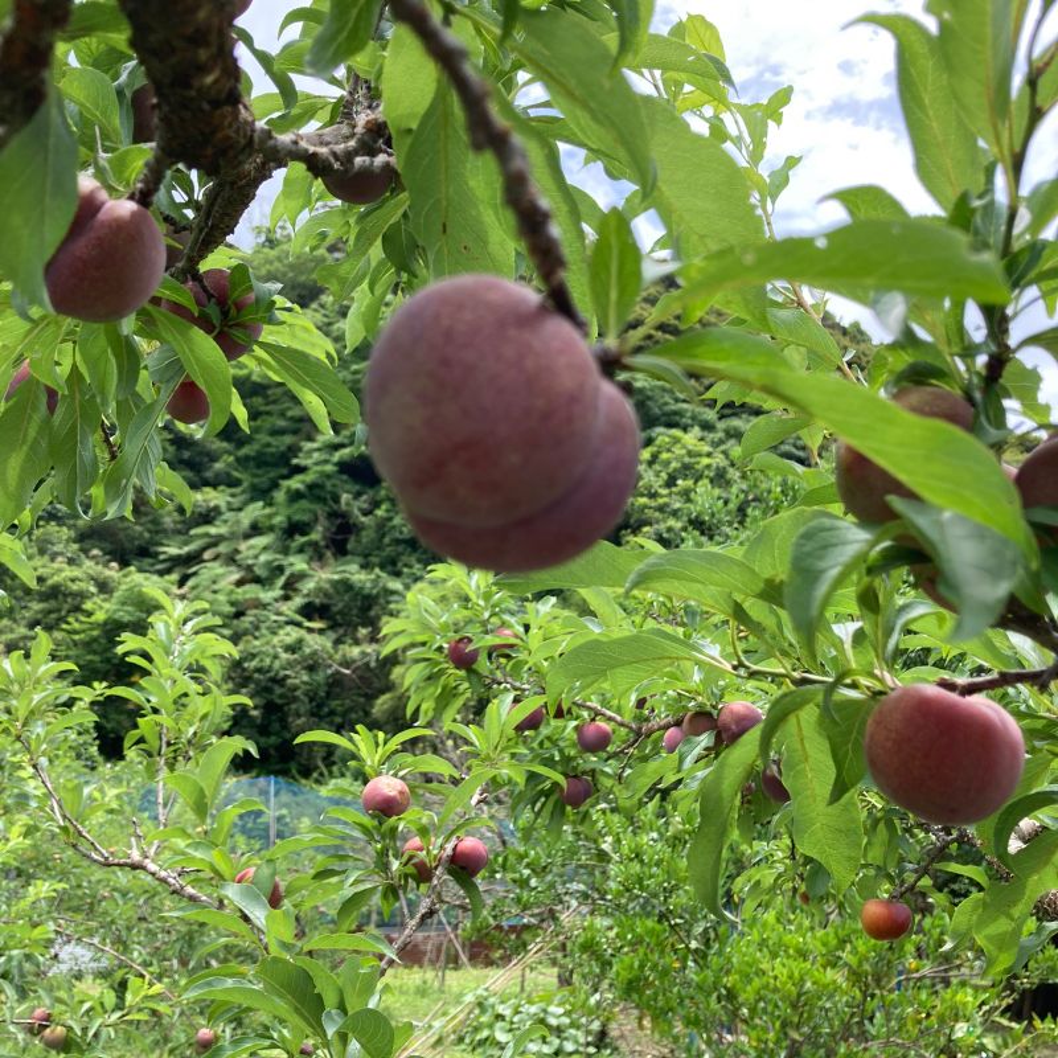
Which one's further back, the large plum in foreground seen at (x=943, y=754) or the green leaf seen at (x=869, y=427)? The large plum in foreground
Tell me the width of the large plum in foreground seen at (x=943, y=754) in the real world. 0.051 m
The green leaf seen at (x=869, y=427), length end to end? 0.093 m
